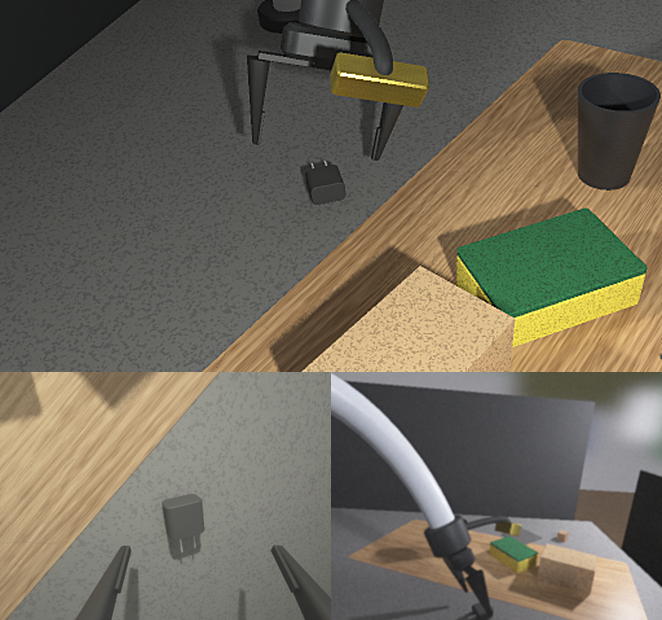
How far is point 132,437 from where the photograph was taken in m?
0.128

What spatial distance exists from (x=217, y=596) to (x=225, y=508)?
11.3 centimetres

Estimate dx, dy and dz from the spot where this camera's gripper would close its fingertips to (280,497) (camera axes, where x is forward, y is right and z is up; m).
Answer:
(0.053, 0.101, 0.037)

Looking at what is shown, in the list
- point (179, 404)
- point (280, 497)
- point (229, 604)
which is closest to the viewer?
point (179, 404)

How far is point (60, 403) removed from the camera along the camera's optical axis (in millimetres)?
114

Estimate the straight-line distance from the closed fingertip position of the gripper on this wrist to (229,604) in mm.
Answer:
142

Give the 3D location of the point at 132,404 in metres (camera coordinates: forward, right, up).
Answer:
(0.122, -0.022, 0.064)

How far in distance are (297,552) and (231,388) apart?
220 millimetres

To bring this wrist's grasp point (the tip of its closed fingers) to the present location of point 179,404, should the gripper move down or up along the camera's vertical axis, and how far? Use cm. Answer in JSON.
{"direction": "up", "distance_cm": 10.7}

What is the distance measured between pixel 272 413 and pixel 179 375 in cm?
9.2

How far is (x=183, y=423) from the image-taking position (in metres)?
0.134

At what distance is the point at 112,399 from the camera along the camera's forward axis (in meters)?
0.119

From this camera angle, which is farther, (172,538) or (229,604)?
(229,604)

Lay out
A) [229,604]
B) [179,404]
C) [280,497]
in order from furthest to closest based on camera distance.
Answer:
[229,604] → [280,497] → [179,404]

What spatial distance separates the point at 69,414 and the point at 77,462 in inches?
1.19

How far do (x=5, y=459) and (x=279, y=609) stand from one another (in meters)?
0.357

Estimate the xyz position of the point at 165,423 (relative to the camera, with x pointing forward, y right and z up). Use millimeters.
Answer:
(130, 1, 55)

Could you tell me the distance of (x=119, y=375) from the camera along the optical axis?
4.55 inches

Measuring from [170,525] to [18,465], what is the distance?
108 mm

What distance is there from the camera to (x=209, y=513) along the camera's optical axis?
6.45 inches

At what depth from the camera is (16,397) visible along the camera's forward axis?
109 millimetres

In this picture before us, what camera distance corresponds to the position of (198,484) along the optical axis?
5.98 inches

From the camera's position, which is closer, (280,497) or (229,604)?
(280,497)

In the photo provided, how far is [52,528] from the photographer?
0.443 feet

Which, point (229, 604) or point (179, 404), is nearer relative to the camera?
point (179, 404)

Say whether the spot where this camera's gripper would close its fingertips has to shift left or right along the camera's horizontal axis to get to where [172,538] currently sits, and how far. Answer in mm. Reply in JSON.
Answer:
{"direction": "left", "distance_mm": 21}

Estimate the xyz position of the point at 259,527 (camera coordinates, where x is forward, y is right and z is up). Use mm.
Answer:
(185, 108, -36)
